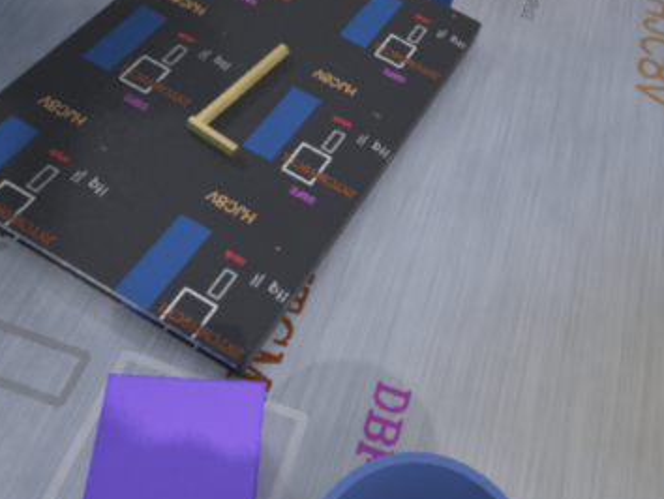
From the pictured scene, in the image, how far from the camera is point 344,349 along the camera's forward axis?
0.280 meters

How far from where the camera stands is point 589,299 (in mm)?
306

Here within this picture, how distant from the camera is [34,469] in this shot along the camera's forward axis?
24.4 cm

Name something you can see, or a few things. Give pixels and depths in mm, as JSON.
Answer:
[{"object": "hex key", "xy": [229, 98], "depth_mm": 317}, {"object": "book", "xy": [169, 192], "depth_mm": 293}]

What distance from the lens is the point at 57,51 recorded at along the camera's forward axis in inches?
12.80

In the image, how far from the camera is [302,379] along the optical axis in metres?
0.271

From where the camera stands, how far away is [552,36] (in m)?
0.394
